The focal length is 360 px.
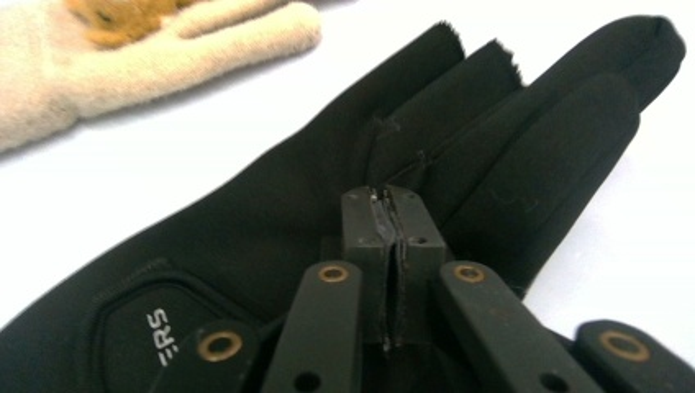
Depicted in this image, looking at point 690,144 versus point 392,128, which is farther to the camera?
point 690,144

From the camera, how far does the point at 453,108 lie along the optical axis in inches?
4.62

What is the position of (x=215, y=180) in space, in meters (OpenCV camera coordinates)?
(-0.050, -0.006, 0.135)

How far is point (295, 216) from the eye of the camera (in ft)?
0.350

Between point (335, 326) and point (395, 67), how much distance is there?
9.5 cm

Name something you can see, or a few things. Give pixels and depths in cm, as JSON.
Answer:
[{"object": "black glove", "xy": [271, 213], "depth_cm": 10.6}]

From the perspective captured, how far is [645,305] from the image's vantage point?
0.113 metres

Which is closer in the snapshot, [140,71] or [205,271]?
[205,271]

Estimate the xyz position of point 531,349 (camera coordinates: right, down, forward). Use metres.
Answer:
(0.026, 0.022, 0.051)

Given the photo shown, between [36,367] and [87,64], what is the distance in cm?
11.2

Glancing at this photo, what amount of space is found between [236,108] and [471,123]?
0.307 ft

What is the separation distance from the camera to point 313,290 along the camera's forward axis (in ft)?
0.213

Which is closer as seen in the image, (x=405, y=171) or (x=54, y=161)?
(x=405, y=171)

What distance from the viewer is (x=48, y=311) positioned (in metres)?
0.092

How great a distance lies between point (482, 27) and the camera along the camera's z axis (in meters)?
0.165

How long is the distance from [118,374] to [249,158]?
0.080 metres

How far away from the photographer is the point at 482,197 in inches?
3.85

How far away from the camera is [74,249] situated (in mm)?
125
